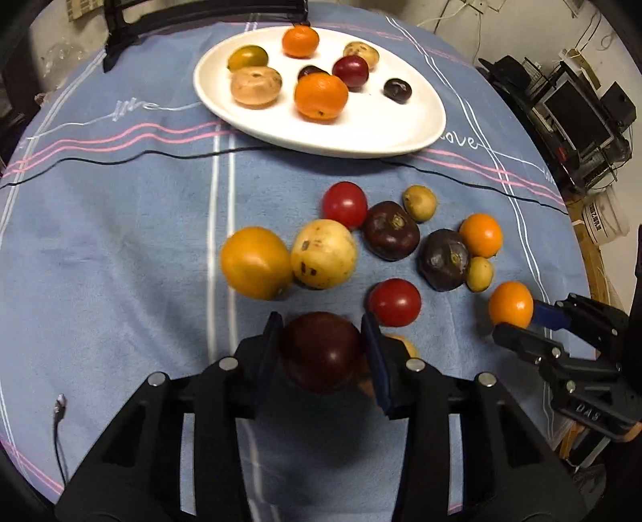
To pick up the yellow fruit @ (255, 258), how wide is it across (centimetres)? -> 3.6 cm
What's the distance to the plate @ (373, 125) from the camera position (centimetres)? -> 20.7 cm
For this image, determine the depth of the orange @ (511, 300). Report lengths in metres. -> 0.122 m
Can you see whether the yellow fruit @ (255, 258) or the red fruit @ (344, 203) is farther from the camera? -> the red fruit
